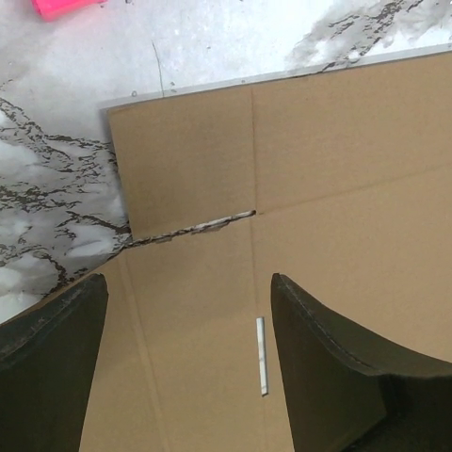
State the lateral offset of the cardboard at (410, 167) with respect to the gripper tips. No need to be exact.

For the cardboard at (410, 167): 5 in to the right.

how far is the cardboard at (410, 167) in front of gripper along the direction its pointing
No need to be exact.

Close to 3 in.

